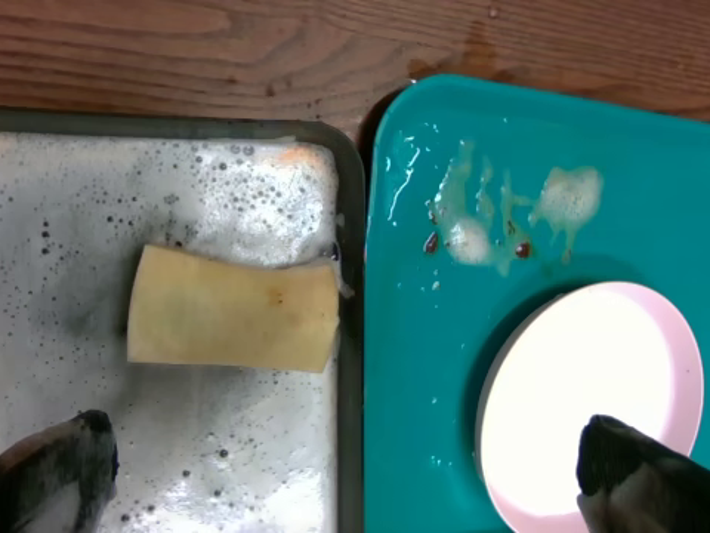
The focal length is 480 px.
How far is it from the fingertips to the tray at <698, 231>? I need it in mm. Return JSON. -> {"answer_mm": 374}
